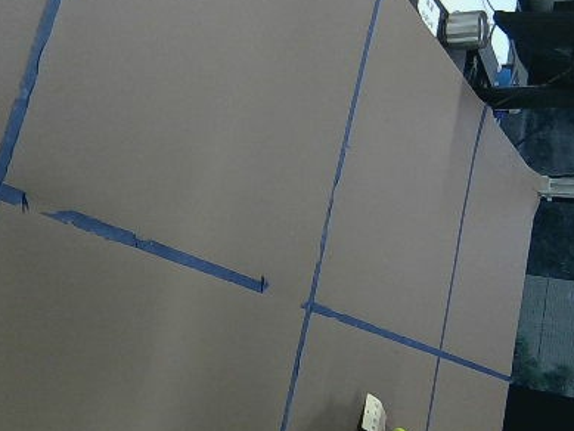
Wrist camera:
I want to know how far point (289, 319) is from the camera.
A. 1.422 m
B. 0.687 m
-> B.
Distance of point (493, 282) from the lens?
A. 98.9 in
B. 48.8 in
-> B.
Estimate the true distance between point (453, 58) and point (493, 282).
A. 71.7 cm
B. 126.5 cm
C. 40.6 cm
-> C.
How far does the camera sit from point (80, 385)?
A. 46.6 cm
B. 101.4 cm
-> A.
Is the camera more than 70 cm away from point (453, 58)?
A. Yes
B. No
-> A.
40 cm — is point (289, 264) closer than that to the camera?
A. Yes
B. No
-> B.
